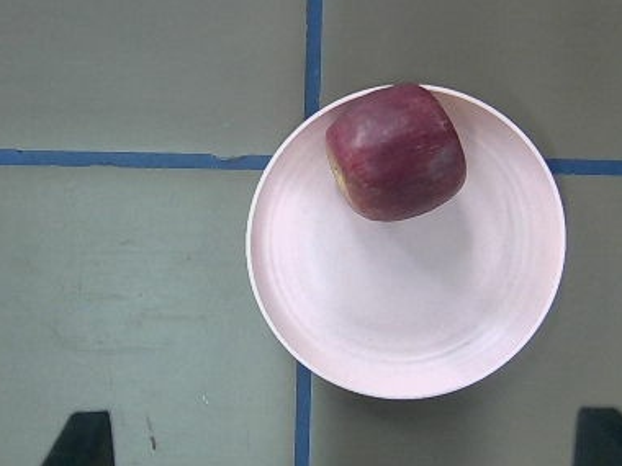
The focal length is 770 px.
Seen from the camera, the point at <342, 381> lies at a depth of 49.2 centimeters.
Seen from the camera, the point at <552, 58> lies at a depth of 49.0 centimeters.
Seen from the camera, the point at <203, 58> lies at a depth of 48.7 centimeters.
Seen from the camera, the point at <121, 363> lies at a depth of 51.2 centimeters.
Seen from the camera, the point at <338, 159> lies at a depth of 43.5 centimeters.
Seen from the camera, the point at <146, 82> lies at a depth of 48.9 centimeters.
